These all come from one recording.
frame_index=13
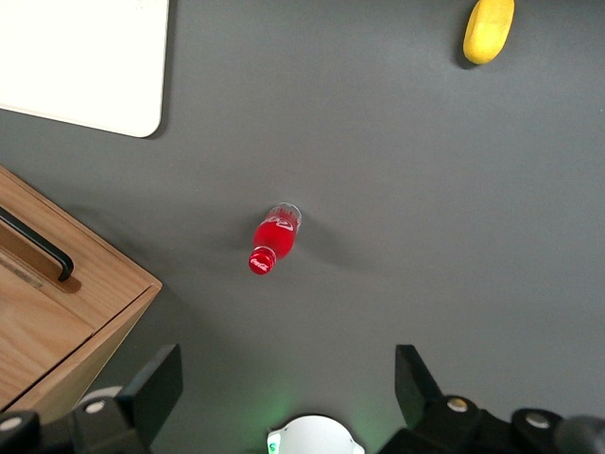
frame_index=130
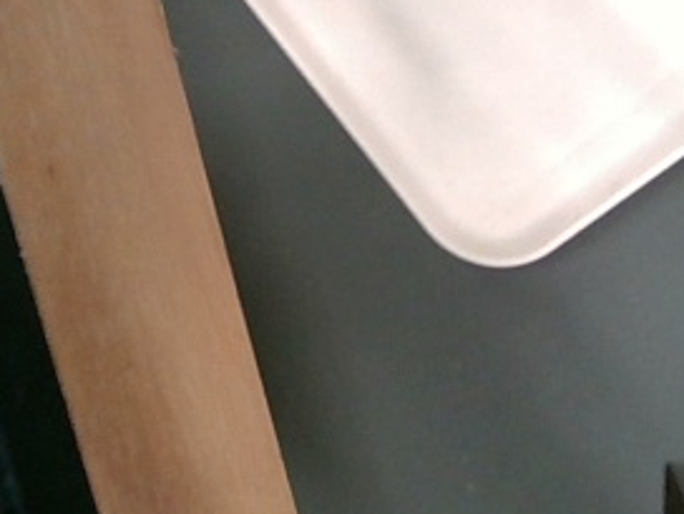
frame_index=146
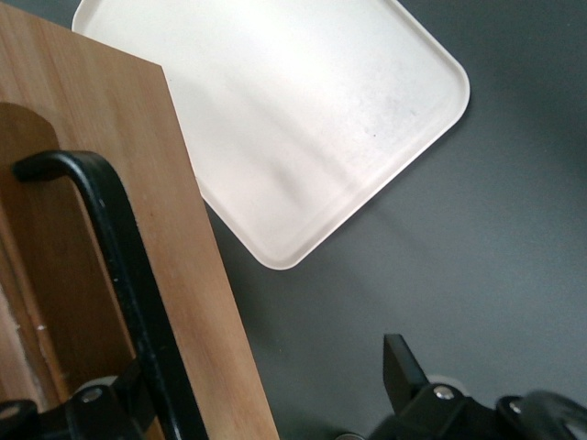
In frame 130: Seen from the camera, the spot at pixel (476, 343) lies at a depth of 0.39 m.
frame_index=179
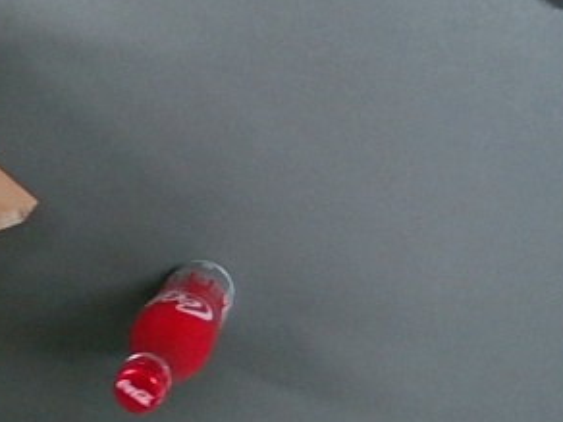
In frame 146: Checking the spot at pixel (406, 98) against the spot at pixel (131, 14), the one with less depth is the spot at pixel (406, 98).
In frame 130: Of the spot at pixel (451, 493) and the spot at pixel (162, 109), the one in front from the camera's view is the spot at pixel (162, 109).
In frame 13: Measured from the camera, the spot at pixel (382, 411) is 0.69 m away.
